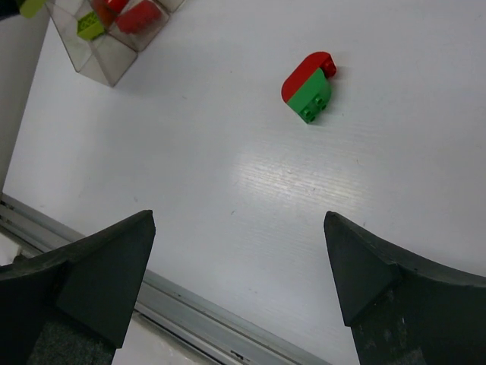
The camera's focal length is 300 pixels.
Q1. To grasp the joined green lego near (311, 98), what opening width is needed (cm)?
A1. 4.3

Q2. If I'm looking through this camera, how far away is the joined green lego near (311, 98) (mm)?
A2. 293

